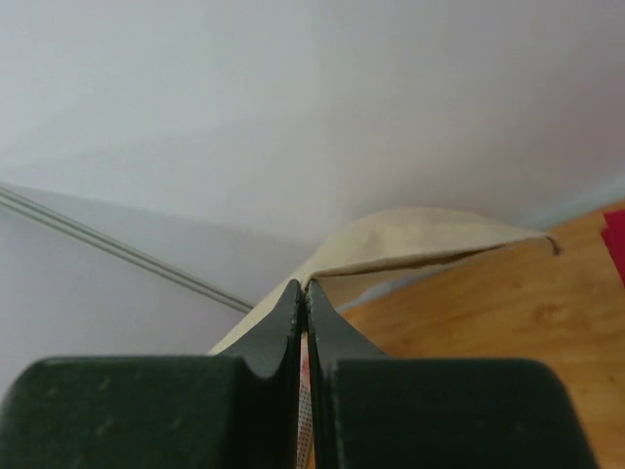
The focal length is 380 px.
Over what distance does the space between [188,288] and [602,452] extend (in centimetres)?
95.0

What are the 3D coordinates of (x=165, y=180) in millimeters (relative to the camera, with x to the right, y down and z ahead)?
(-291, -107, 769)

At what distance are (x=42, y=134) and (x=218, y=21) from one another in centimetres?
46.1

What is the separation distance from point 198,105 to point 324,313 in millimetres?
581

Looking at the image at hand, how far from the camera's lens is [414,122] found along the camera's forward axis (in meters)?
0.57

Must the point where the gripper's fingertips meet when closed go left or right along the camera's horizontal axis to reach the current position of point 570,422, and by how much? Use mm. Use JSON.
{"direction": "right", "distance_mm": 23}

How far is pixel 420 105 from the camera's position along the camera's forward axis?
0.54 m

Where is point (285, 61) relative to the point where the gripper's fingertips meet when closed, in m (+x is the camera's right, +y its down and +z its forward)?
(-0.030, -0.259, 0.375)

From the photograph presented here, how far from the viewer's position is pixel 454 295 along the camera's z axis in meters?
0.75

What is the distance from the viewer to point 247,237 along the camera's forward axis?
88.4cm

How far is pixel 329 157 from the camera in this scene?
0.65 m

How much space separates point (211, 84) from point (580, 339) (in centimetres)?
65.4

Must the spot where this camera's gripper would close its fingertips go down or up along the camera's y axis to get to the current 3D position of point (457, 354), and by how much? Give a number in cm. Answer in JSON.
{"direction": "down", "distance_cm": 19.9}

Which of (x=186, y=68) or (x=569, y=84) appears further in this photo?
(x=186, y=68)

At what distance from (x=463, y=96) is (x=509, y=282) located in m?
0.34

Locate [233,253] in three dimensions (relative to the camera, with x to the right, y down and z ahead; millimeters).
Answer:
(-186, 52, 951)

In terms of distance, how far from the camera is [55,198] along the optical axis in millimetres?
885

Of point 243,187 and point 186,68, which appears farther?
point 243,187

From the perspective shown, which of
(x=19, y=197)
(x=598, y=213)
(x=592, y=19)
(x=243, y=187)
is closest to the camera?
(x=592, y=19)

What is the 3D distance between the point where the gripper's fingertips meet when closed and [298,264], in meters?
0.79

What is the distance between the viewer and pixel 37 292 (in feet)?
2.85

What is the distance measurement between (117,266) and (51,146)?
0.37m

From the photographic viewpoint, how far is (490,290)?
687 millimetres

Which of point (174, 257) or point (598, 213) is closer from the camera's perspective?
point (598, 213)

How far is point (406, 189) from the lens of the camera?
2.225 feet

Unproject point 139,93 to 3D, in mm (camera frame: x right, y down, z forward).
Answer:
(-274, -226, 607)

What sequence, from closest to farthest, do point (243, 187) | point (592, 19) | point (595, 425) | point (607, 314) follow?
1. point (592, 19)
2. point (595, 425)
3. point (607, 314)
4. point (243, 187)
